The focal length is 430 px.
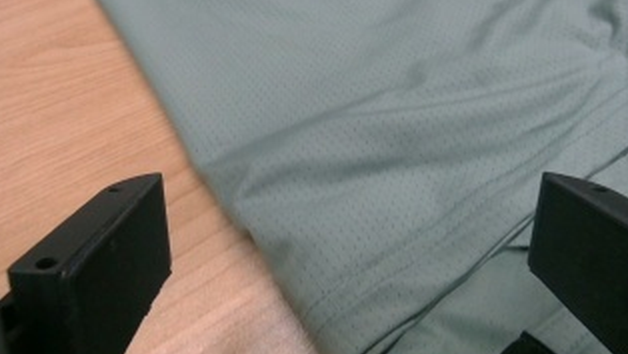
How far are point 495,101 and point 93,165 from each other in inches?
6.09

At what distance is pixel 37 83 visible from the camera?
190 mm

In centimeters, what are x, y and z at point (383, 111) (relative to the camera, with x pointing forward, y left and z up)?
(16.0, -2.5, 2.4)

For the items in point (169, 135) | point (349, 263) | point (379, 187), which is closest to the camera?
point (349, 263)

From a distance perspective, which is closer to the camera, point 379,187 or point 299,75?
point 379,187

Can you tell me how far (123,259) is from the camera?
74mm

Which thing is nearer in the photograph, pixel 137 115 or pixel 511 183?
pixel 511 183

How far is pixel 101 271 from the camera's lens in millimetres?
67

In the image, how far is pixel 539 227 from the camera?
3.58 inches

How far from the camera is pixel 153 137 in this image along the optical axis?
17.3 cm

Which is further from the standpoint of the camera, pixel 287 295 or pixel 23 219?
pixel 23 219

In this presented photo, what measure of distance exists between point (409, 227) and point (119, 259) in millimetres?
91

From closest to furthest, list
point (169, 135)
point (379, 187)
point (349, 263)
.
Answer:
point (349, 263)
point (379, 187)
point (169, 135)

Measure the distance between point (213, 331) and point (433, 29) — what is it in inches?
6.14

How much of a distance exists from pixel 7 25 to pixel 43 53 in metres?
0.034

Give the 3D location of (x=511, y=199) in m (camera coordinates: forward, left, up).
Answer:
(0.138, -0.062, -0.007)

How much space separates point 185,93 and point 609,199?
157 mm

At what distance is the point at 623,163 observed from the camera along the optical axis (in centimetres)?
15.2

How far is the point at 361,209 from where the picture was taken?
14.0 centimetres

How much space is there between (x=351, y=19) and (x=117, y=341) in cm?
18.0

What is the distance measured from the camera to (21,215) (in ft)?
0.506

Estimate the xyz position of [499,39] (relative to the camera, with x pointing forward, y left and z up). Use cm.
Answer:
(18.0, -7.7, 5.7)

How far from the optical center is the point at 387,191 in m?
0.147
